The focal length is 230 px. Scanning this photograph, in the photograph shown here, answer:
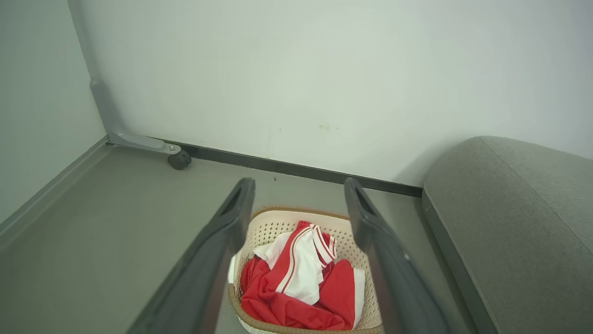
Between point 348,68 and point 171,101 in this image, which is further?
point 171,101

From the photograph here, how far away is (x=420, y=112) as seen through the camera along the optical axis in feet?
2.04

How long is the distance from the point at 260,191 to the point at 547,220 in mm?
653

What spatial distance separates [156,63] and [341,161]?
22.97 inches

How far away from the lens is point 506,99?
581mm

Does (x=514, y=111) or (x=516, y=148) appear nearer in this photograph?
(x=516, y=148)

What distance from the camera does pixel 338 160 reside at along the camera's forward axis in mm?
742

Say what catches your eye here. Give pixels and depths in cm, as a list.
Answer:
- clothing (296, 283): 41.6 cm
- basket (269, 227): 50.6 cm

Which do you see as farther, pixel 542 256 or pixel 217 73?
pixel 217 73

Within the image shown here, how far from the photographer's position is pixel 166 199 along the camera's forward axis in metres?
0.60

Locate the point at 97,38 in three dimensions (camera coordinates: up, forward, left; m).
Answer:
(0.333, 0.508, 0.489)

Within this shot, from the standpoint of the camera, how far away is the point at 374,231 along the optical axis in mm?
80

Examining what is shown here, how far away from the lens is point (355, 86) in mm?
581

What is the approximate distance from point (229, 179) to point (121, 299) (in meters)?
0.39

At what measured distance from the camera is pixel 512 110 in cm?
59.8

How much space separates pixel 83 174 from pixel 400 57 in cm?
88.3

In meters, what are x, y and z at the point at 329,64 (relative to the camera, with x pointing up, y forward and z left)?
(0.275, 0.548, -0.073)

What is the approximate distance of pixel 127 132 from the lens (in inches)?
24.89
